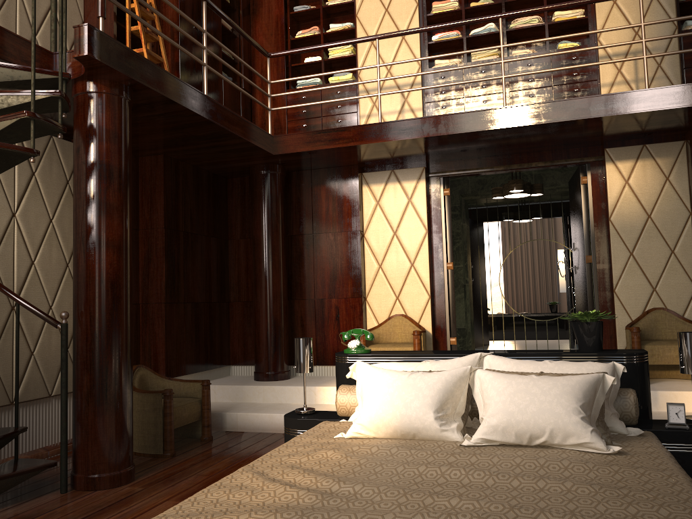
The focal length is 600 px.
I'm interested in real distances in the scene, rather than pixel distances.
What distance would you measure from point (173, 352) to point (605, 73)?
4.25m

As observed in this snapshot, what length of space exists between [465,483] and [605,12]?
15.1 feet

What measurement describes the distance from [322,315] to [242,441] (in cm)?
163

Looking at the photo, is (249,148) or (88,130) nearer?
(88,130)

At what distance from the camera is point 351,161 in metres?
5.39

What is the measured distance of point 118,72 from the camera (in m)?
3.21

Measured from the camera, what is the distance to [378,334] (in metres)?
5.22

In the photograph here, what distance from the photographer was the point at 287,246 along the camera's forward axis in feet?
18.6

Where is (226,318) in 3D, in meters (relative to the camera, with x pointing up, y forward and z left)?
(-0.57, 5.76, 1.15)

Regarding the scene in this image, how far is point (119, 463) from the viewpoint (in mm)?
3197

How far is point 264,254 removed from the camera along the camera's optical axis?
532cm

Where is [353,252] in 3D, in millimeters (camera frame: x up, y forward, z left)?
(65, 5460, -71)

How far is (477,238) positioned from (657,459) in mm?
5217

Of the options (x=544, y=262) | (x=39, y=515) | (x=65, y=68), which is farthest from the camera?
(x=544, y=262)

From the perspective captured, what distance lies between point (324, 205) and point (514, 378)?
11.5 feet

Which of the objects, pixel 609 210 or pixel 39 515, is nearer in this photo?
pixel 39 515

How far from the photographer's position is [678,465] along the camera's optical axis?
1.96 metres

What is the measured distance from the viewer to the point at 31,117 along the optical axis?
2.69 m

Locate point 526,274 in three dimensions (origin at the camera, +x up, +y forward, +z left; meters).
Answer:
(-0.18, 6.92, -2.09)

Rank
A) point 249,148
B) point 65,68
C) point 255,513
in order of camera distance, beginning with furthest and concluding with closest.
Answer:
point 249,148 → point 65,68 → point 255,513

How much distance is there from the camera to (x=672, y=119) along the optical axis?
438 centimetres

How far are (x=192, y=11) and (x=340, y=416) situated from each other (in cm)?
379

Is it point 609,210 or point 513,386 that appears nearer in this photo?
point 513,386
